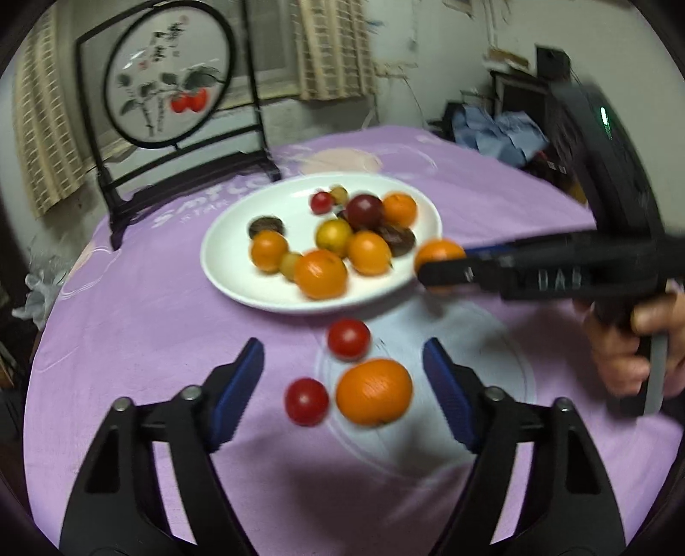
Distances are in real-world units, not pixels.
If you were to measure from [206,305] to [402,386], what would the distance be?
0.640ft

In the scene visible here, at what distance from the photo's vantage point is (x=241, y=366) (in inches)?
3.41

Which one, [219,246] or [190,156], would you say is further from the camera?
[190,156]

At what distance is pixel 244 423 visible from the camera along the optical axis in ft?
0.48

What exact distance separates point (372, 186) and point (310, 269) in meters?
0.20

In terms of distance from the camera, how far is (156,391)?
15.9 cm

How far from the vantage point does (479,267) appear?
0.413ft

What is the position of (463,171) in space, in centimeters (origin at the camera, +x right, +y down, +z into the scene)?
(22.1, -18.1, 41.8)

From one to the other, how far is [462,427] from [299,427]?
4.54 inches

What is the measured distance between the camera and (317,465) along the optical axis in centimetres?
12.6

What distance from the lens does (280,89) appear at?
0.89 meters

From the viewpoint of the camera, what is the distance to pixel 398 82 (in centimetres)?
105.9

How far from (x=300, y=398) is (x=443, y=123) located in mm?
1349

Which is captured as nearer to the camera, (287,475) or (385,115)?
(287,475)

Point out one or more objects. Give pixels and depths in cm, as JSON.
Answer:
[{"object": "orange", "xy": [439, 252], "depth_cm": 16.4}, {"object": "black stand", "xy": [171, 77], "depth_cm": 29.1}, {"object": "white oval plate", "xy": [227, 273], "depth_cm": 24.0}]

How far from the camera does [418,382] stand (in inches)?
6.49

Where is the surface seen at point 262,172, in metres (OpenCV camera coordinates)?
(-0.161, -0.200, 0.491)

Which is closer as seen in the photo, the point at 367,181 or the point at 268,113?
the point at 367,181
